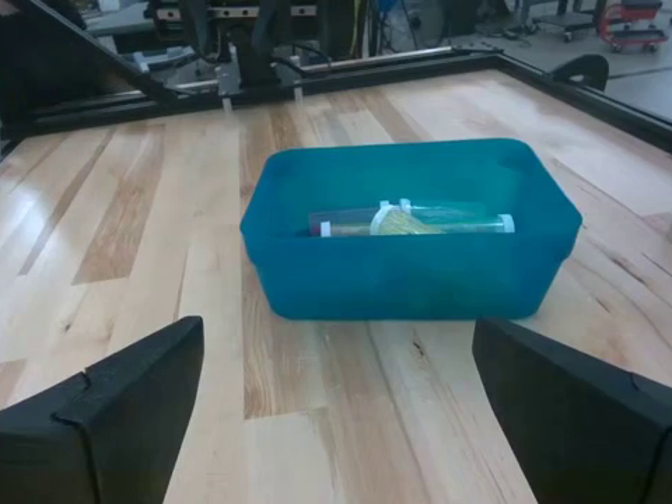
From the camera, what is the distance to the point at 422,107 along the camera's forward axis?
598mm

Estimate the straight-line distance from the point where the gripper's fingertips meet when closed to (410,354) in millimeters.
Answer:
166

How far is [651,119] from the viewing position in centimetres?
47.4

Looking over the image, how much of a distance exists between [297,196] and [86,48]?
46.1 centimetres

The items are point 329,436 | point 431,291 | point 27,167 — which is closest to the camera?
point 329,436

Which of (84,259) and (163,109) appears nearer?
(84,259)

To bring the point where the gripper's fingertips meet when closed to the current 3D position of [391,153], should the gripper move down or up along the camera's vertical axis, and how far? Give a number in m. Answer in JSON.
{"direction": "up", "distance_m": 0.091}

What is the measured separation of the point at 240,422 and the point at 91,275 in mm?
197

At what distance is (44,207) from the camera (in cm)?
44.4

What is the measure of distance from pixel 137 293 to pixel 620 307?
319mm

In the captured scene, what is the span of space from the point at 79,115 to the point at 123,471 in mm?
708

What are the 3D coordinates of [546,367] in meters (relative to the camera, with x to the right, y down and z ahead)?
(0.037, 0.020, 0.082)

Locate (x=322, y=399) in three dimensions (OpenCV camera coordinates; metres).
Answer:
(-0.008, 0.079, 0.243)

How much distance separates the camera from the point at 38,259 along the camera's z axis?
1.207 ft

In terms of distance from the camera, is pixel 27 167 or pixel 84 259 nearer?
pixel 84 259

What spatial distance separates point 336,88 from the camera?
2.237 feet

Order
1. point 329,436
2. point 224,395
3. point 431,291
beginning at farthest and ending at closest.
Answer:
point 431,291, point 224,395, point 329,436

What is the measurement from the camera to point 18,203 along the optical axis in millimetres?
457

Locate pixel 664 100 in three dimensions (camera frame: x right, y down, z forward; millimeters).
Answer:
(1634, -760, 2407)

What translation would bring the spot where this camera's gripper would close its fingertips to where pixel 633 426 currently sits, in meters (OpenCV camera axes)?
(0.040, 0.005, -0.045)

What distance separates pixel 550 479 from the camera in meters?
0.082

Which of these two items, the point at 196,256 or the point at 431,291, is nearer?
the point at 431,291

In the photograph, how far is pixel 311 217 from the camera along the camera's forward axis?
1.165 feet

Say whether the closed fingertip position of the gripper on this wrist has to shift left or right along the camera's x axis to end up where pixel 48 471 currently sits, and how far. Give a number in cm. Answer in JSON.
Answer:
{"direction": "left", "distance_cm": 3.4}

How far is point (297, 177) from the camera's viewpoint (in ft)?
1.147

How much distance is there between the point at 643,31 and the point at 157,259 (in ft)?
12.687

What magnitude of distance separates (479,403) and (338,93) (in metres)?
0.535
